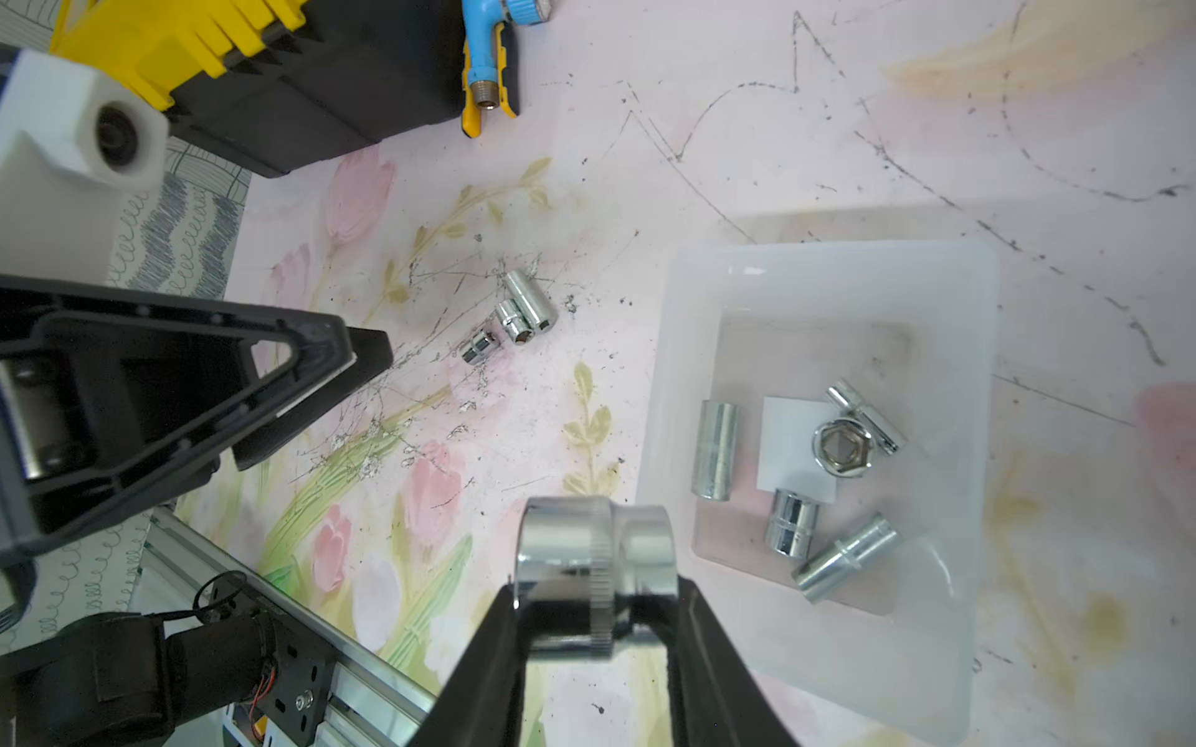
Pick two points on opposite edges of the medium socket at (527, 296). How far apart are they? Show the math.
Actual span: about 5.0 cm
Edges: (511, 271), (549, 329)
Apparent span = sqrt((549 - 511)^2 + (329 - 271)^2) = 69 px
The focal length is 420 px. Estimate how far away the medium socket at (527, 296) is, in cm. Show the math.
Distance from the camera = focal length * actual span / apparent span = 420 * 5.0 / 69 = 30.4 cm
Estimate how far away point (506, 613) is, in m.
0.081
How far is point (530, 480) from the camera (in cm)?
28.7
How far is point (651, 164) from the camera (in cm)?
28.1
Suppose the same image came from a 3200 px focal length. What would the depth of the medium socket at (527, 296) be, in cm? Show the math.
Distance from the camera = focal length * actual span / apparent span = 3200 * 5.0 / 69 = 231.9 cm
